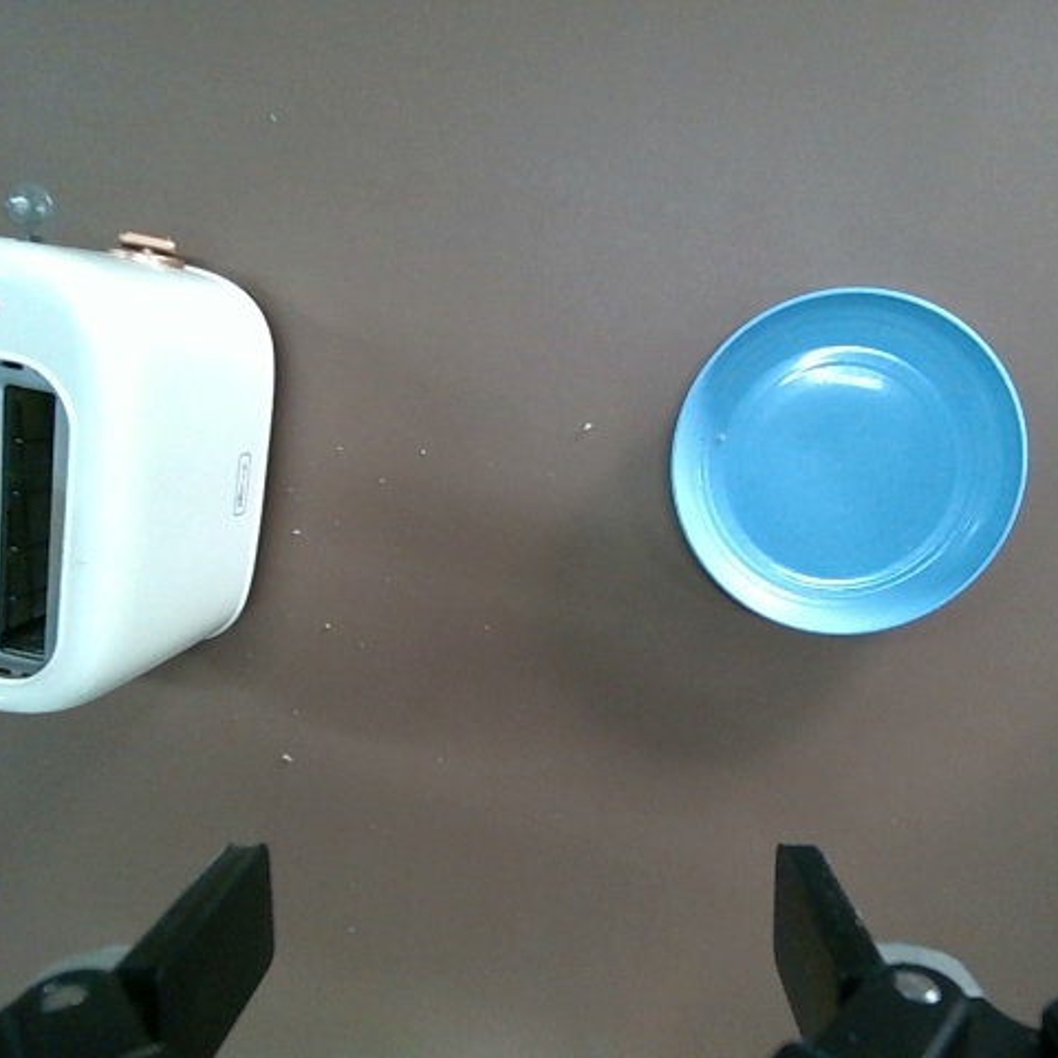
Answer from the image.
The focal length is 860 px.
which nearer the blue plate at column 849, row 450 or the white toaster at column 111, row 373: The white toaster.
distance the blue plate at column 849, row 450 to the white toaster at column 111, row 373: 38.7 cm.
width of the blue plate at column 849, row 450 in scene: 19.6 cm.
